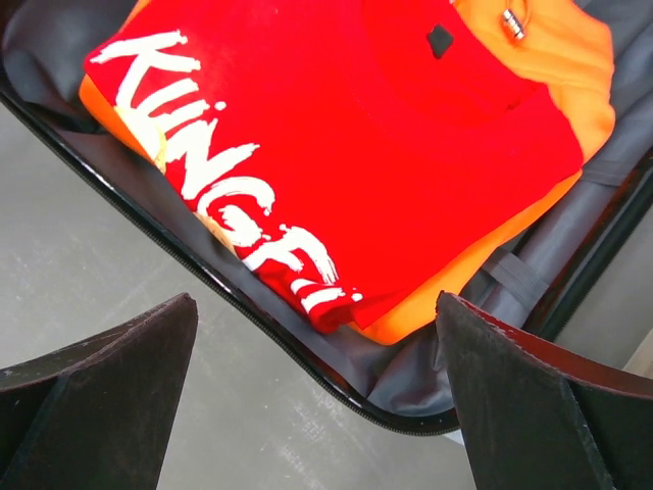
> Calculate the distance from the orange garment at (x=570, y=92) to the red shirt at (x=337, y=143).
17.7 centimetres
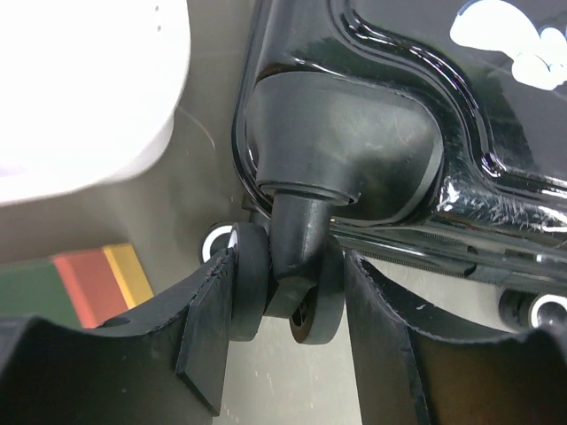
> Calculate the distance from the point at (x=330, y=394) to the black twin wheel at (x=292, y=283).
28.3 centimetres
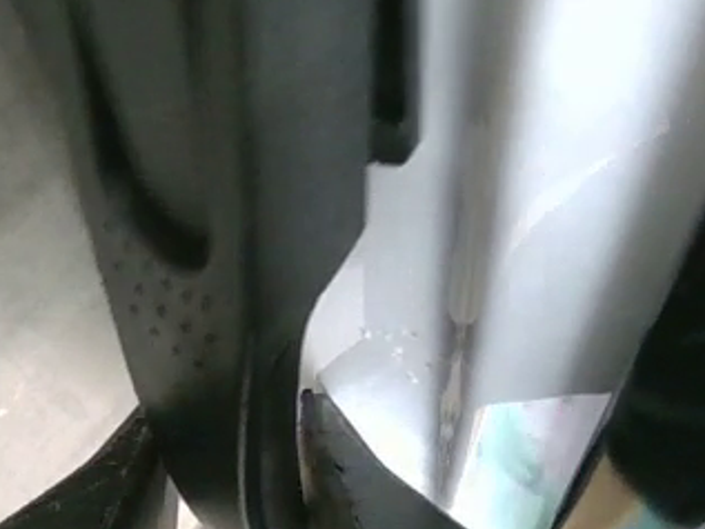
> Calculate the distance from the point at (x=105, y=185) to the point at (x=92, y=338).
10.9 centimetres
